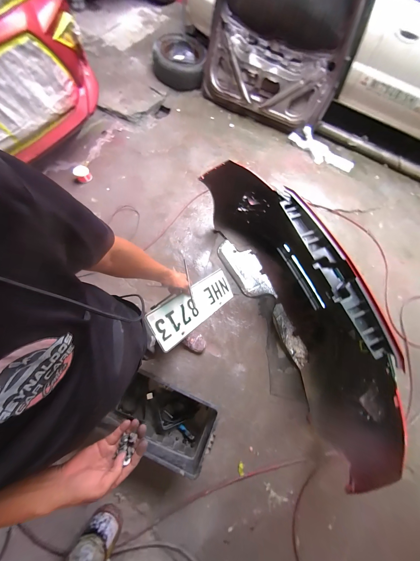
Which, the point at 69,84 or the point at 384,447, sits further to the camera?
the point at 69,84

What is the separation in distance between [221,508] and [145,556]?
15.29 inches

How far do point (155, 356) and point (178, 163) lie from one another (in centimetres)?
162.6

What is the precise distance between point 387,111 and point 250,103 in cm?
109.2

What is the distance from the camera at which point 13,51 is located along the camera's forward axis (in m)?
1.024

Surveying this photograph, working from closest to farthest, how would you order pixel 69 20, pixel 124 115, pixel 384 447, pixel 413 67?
1. pixel 384 447
2. pixel 69 20
3. pixel 413 67
4. pixel 124 115

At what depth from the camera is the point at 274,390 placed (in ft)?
3.977

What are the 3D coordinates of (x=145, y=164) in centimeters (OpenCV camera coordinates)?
(-57.2, -103.0, 179.1)

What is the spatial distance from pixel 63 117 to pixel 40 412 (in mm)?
1872

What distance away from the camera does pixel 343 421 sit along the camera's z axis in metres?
1.003

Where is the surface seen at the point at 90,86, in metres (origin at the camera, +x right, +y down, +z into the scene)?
(-0.897, -1.453, 1.508)

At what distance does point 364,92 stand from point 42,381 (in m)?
2.494

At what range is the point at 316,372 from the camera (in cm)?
122.3

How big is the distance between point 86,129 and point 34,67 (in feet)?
2.232

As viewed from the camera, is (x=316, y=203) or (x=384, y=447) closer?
(x=384, y=447)

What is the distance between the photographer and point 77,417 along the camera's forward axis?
0.288 metres

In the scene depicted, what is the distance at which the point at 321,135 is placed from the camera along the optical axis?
1826 millimetres

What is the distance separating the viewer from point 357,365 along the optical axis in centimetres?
108.7

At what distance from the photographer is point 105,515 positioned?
0.924 m

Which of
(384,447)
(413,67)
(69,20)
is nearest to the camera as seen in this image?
(384,447)

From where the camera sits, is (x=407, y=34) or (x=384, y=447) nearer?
(x=384, y=447)

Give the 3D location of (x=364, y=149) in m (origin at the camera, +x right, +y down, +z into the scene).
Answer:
(1.392, -1.178, 1.805)

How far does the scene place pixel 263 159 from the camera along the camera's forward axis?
6.203 feet
